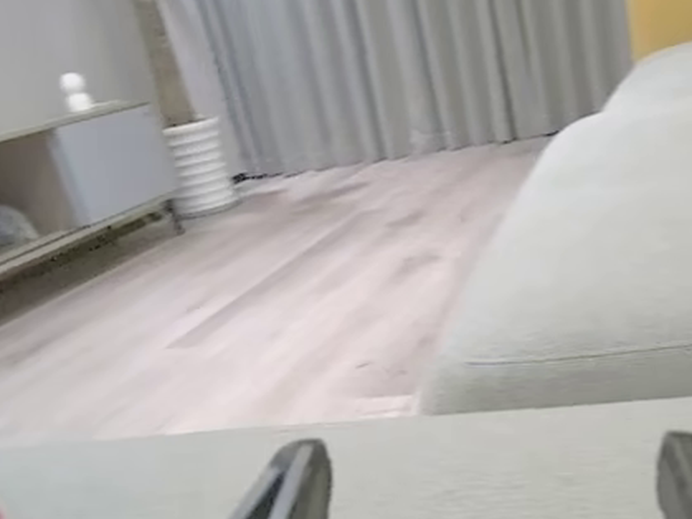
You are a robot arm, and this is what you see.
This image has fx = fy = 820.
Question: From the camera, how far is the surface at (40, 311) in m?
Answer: 2.57 m

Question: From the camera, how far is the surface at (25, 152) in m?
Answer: 2.81 m

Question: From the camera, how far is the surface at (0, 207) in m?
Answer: 2.77 m

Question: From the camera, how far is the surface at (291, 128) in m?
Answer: 4.08 m

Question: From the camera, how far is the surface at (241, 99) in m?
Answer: 4.14 m

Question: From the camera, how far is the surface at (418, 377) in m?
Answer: 1.42 m

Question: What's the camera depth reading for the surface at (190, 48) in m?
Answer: 4.04 m

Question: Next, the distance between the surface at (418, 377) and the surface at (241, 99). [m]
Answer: 2.93 m

